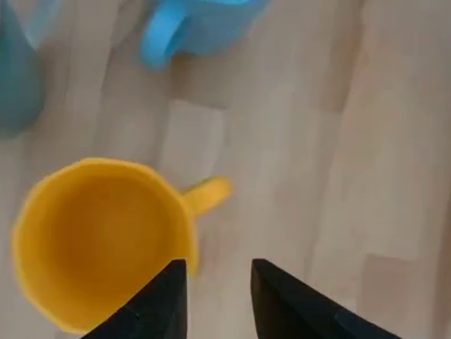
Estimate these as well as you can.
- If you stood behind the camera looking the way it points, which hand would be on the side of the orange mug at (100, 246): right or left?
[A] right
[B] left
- B
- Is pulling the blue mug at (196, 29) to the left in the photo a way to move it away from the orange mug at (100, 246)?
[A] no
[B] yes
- A
